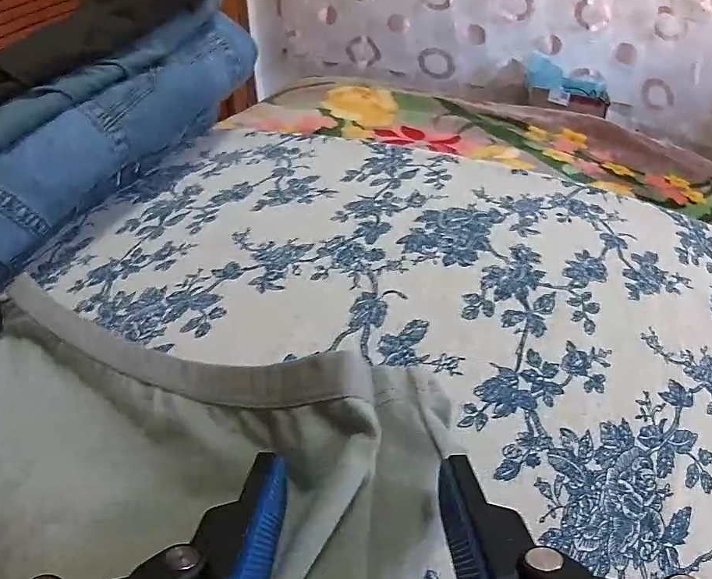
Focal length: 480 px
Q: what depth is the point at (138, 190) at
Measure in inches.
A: About 13.4 inches.
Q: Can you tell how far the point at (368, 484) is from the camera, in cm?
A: About 13.4 centimeters.
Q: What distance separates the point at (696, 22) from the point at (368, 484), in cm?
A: About 205.4 centimeters.
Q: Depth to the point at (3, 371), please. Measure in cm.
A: About 17.1 centimeters.
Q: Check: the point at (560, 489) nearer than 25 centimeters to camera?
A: Yes.
